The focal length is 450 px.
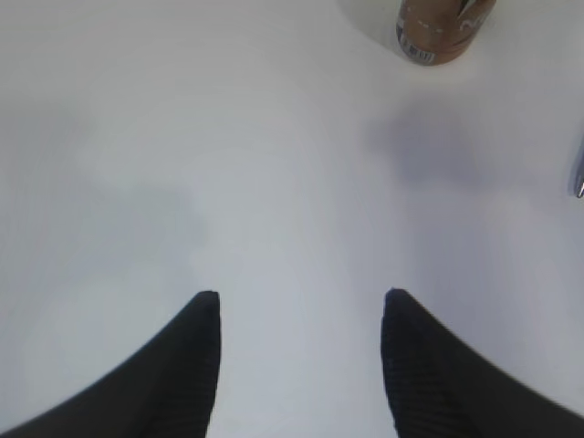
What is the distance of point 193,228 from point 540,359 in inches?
10.56

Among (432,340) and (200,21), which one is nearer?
(432,340)

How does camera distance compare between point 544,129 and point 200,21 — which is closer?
point 544,129

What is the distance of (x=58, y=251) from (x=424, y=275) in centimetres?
28.7

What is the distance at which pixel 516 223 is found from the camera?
1.078ft

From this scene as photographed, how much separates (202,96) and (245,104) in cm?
3.7

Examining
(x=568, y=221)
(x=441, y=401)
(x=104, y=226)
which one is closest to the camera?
(x=441, y=401)

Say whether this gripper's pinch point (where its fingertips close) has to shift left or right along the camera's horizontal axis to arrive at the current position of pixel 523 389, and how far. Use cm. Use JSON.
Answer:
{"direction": "right", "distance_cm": 3.6}

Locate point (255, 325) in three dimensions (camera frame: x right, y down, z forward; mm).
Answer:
(-27, 92, 338)

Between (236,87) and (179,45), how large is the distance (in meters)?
0.063

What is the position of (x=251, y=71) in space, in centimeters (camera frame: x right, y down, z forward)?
(-3.3, -10.8, 36.6)

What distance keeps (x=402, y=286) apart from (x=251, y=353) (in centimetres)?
12.3

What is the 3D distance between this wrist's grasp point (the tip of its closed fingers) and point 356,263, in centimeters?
22.1

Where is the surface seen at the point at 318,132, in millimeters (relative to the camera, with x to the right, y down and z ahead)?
(21, -56, 354)

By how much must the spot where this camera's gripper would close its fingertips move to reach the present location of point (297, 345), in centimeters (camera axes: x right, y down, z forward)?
(0.2, 7.3, 21.2)

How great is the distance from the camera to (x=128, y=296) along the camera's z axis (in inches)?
13.85

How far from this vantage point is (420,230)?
0.335 meters

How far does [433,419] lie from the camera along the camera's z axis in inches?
3.20

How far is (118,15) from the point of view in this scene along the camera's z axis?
38.7cm

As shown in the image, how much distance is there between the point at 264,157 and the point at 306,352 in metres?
0.152

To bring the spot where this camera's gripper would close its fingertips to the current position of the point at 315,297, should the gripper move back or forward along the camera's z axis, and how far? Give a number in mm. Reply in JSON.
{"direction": "forward", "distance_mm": 216}

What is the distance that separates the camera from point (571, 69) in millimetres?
339

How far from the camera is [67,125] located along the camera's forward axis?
1.240 ft

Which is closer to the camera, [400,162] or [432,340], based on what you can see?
[432,340]

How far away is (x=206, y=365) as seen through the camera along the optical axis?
0.104m

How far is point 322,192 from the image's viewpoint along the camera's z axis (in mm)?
347

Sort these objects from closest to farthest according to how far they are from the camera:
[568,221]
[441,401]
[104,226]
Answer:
[441,401], [568,221], [104,226]
